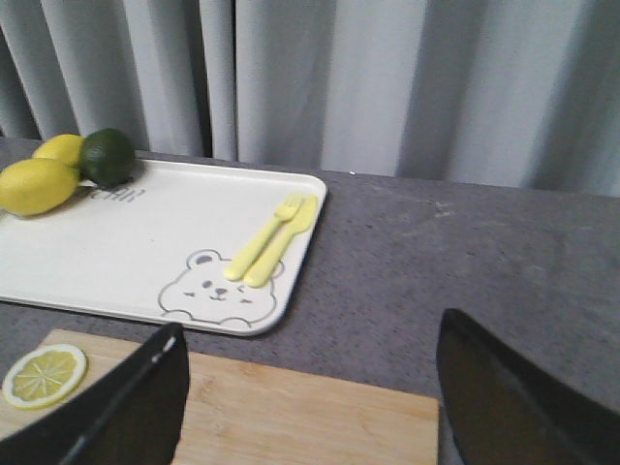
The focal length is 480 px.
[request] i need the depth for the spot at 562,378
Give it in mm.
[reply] 388
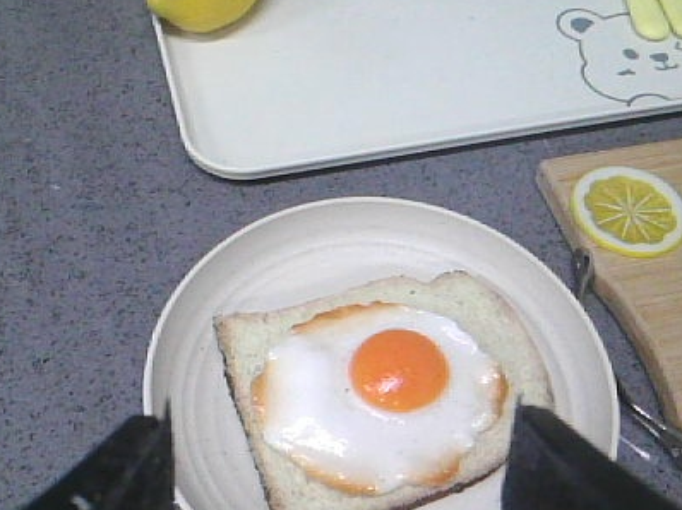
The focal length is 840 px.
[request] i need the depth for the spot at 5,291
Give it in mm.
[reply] 398
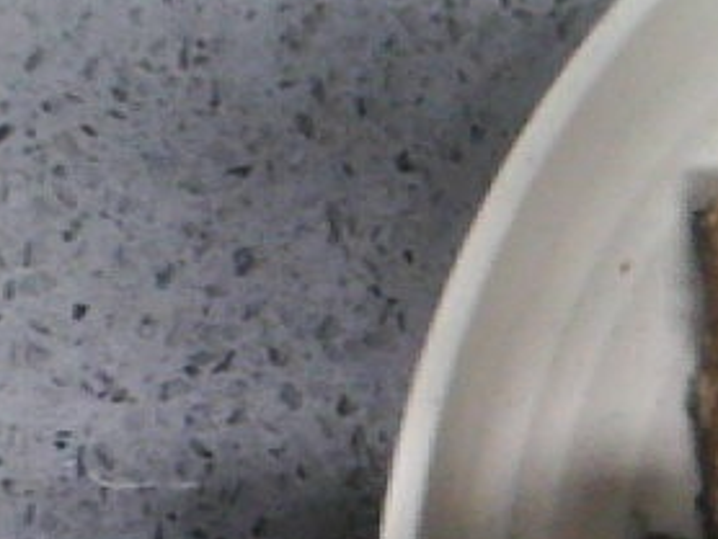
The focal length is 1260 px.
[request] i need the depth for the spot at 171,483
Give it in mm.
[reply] 136
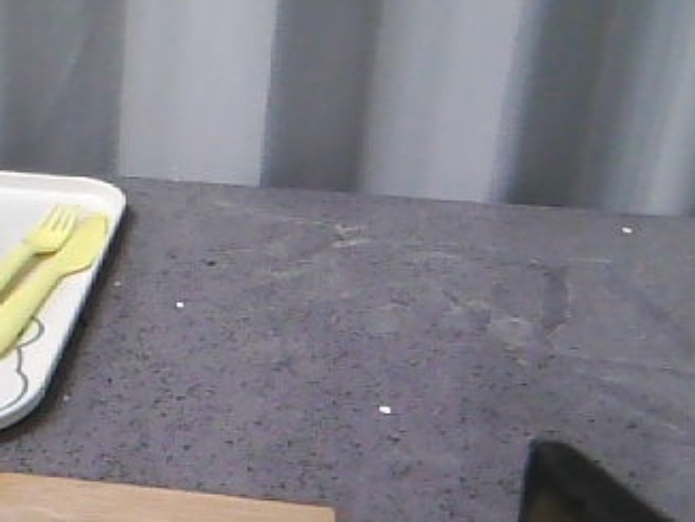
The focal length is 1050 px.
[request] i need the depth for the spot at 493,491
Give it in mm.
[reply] 469
